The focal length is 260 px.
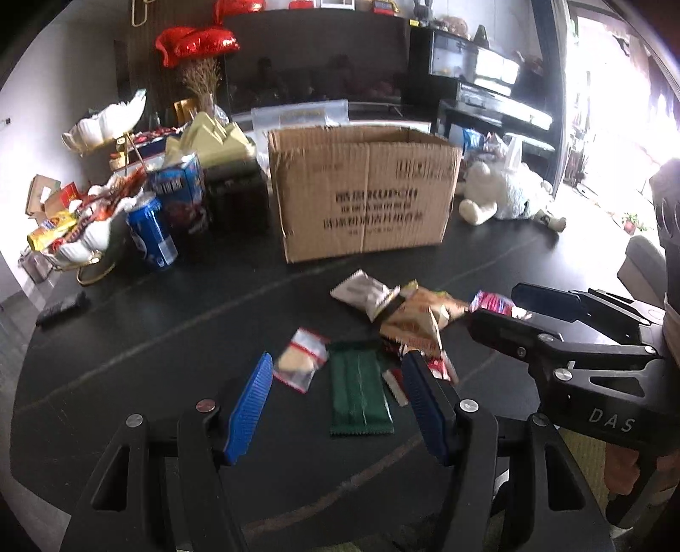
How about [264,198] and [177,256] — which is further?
[264,198]

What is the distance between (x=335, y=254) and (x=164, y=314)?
0.240m

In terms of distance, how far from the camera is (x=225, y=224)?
0.415 metres

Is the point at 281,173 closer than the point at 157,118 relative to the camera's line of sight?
Yes

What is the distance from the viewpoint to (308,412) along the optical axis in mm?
210

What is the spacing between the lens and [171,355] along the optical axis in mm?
241

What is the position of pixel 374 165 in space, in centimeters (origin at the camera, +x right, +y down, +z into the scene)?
(4.1, -13.5, 26.3)

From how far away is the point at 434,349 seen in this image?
22.6cm

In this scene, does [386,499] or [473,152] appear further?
[473,152]

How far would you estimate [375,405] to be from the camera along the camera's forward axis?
0.206 m

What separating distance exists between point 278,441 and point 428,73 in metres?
1.927

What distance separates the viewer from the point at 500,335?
10.7 cm

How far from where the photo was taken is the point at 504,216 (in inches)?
17.17

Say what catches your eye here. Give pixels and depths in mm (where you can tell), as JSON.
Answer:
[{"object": "dark green packet", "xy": [361, 390], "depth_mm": 216}, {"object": "blue can", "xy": [150, 234], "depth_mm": 287}, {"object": "black table", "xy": [128, 339], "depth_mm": 249}, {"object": "blue carton", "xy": [182, 187], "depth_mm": 327}, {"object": "white tiered dish", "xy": [84, 237]}, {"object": "open cardboard box", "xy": [361, 192], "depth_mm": 284}]

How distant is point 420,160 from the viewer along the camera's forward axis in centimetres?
26.7

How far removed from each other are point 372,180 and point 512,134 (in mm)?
1755

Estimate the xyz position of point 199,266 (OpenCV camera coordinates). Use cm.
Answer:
(-19.9, -3.2, 34.1)

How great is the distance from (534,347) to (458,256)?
0.972 ft
